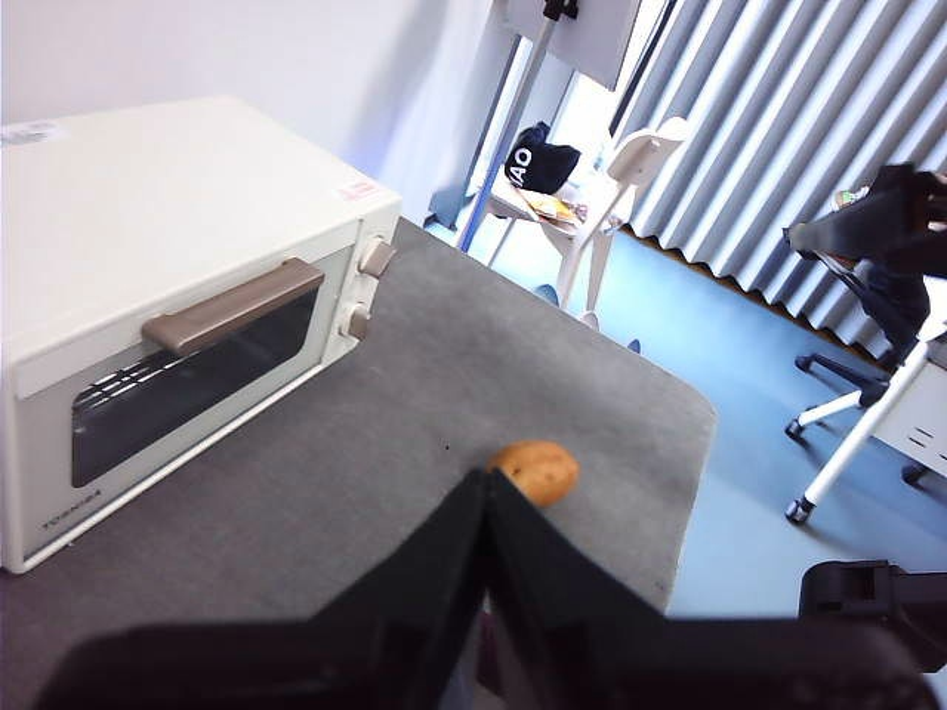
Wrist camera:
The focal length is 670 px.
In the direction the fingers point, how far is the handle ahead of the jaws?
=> 26.9 centimetres
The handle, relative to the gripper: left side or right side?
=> Left
